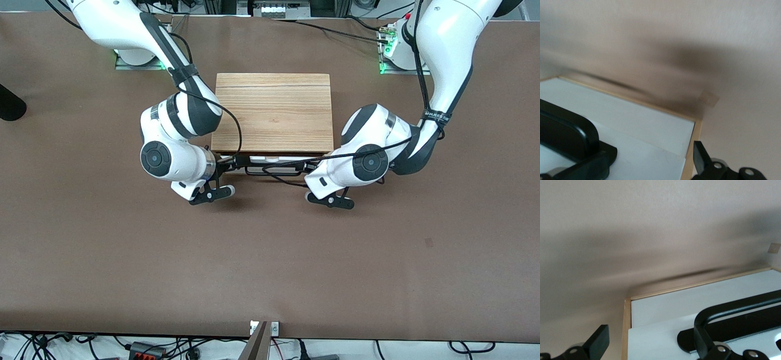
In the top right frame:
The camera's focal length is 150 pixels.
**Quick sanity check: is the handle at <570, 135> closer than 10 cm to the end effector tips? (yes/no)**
yes

